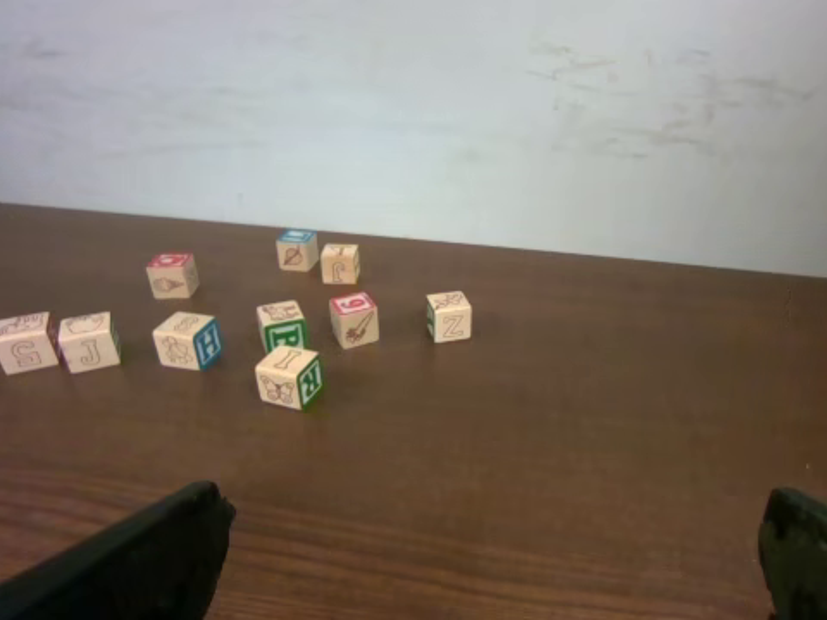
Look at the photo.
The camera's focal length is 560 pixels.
Query: Robot, how far are your fingertips from the pale wooden cube @ <23, 334>? Answer in inches. Answer in JSON.
Result: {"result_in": 17.0}
Query: If I wanted my jaws lined up with the animal block @ <352, 309>, how far would I slide sideways? Answer in inches. Answer in JSON. Use signs: + is right.
Result: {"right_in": -4.3}
Query: Report the distance the animal block @ <352, 309> lies ahead of the fingertips along the gripper's heading. Answer in inches. Answer in JSON.
Result: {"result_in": 12.6}
